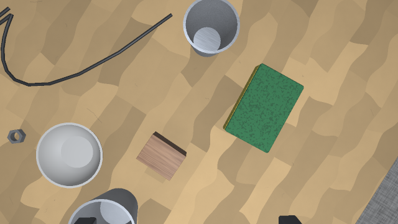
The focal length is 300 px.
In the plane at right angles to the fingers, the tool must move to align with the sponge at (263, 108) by 10 centimeters to the right and 4 centimeters up.
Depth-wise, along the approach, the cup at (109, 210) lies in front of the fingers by 28 centimeters.
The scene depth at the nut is 43 centimeters.
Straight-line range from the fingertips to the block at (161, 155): 26 centimeters.
